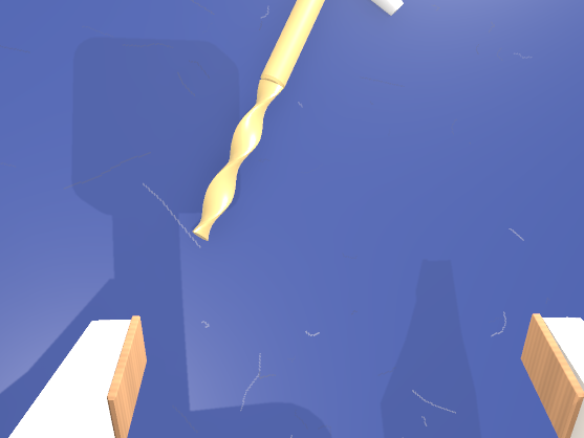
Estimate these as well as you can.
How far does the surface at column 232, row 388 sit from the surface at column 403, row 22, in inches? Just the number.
4.2

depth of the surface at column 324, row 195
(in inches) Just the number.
6.2

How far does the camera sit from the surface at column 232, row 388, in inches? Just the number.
5.8

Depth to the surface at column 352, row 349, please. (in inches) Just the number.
6.1

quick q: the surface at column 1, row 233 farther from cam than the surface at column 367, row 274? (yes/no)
no

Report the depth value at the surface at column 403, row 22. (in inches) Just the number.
6.7

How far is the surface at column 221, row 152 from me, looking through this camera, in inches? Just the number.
6.0

